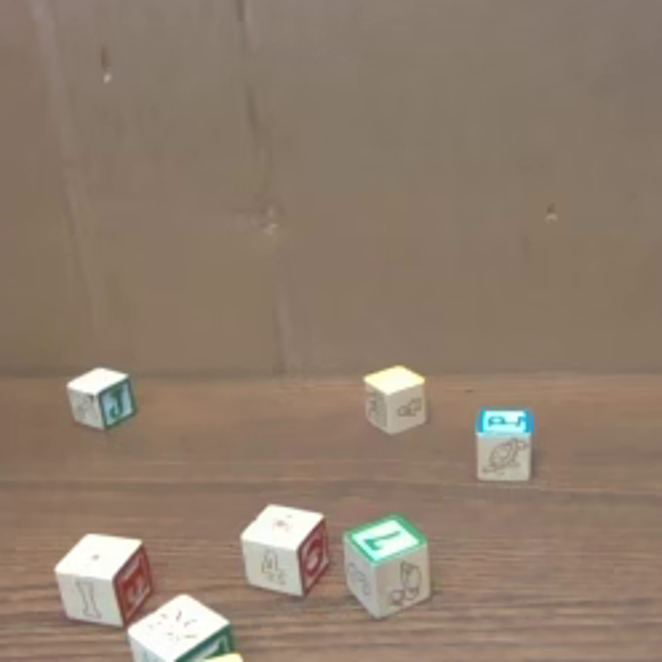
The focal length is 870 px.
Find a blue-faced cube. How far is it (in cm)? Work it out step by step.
Pixel: (503, 425)
Edges: (504, 409), (504, 479)
Apparent span = 479 - 409 = 70 px
True span ~ 3.9 cm
Distance = focal length * true span / apparent span = 870 * 3.9 / 70 = 48.5 cm
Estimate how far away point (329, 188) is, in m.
0.59
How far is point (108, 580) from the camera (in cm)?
38.8
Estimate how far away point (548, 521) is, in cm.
44.9
